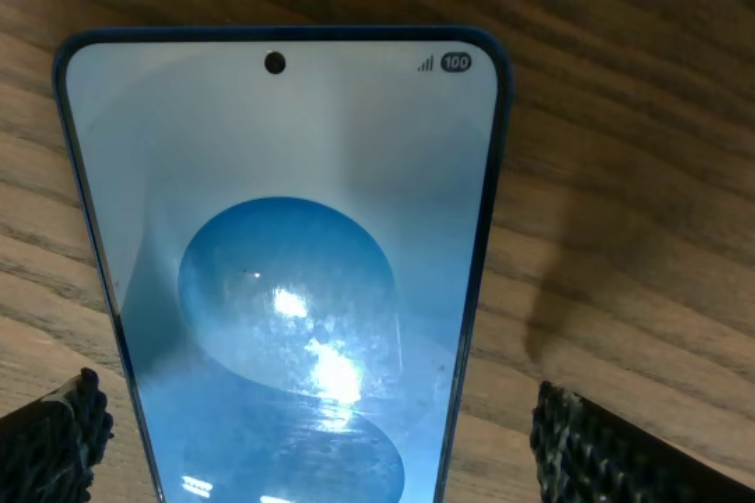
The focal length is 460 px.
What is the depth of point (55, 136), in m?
0.09
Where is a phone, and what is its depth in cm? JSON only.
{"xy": [285, 148], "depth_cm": 7.7}
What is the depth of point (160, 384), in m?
0.10
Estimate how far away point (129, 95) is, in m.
0.07
